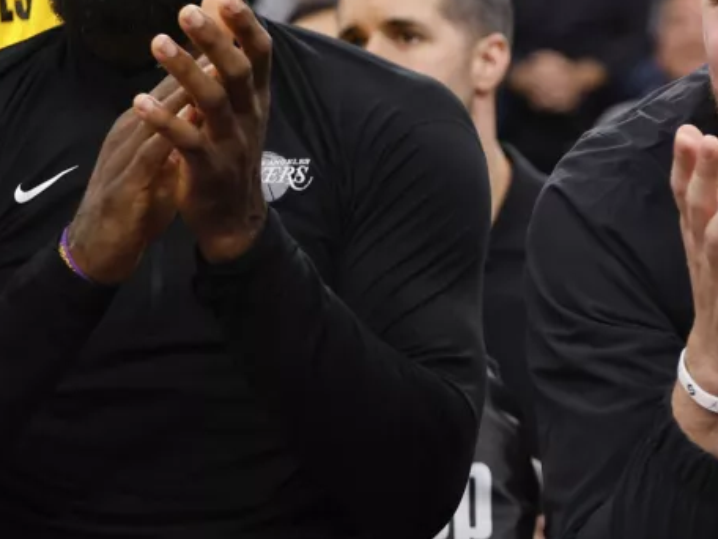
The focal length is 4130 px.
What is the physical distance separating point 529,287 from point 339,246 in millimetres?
288

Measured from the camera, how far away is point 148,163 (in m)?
4.96

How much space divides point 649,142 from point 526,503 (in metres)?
2.04

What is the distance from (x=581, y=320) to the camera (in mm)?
5577

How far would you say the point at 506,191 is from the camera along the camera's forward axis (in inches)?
365

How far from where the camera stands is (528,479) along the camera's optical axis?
7782 mm

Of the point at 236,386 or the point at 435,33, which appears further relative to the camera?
the point at 435,33

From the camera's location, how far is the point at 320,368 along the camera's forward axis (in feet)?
17.0

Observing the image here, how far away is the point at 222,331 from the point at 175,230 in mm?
450

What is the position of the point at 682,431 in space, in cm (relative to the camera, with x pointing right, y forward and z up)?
(39, 501, -20)

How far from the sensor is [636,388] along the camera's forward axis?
5419mm

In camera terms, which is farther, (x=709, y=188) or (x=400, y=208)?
(x=400, y=208)

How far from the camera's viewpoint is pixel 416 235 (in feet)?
18.7

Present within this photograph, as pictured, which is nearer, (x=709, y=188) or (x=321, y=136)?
(x=709, y=188)

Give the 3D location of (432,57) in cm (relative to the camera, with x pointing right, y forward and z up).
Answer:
(17, 976, 50)

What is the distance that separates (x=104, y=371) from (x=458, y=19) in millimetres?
4426

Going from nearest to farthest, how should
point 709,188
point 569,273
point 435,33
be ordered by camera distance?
point 709,188
point 569,273
point 435,33

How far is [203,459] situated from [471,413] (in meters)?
0.36

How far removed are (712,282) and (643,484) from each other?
15.1 inches

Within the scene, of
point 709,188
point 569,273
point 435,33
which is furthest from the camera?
point 435,33

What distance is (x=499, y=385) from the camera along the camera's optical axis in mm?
8055

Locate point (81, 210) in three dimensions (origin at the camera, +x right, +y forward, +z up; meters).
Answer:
(-0.34, 5.13, 0.07)

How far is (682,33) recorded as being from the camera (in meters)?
15.2
